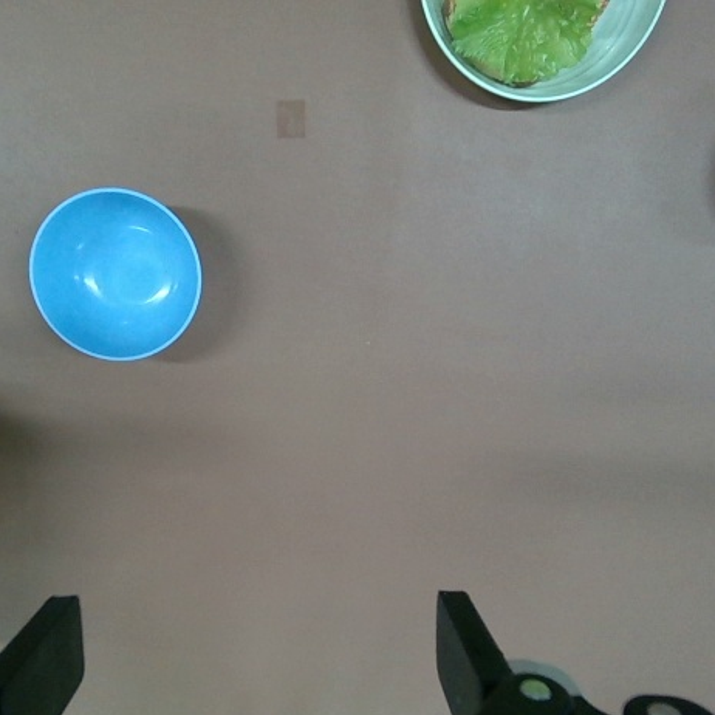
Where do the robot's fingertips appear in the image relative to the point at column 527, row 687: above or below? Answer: The robot's fingertips appear above the point at column 527, row 687 in the image.
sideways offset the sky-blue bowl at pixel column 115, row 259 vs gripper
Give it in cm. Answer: Best guess: 14.8 centimeters left.
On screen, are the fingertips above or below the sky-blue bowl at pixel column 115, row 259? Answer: In the photo, the fingertips are below the sky-blue bowl at pixel column 115, row 259.
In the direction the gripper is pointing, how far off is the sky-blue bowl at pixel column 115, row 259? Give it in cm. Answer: Approx. 35.9 centimeters.
